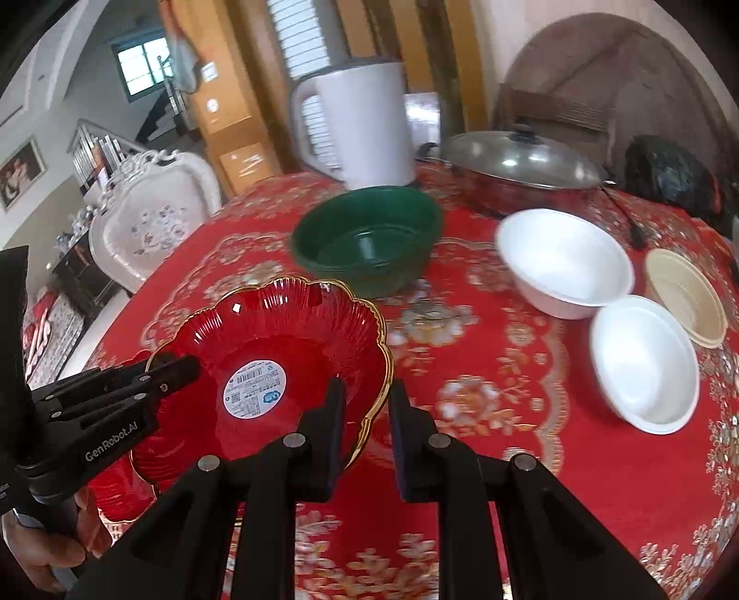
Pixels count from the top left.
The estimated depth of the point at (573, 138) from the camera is 57.8 cm.
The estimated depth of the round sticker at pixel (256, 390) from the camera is 15.4 cm.
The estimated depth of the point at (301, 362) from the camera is 16.1 cm.
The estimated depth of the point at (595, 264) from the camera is 23.5 cm.
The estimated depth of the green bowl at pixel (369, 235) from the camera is 37.6 cm.
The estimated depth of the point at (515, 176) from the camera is 40.0 cm.
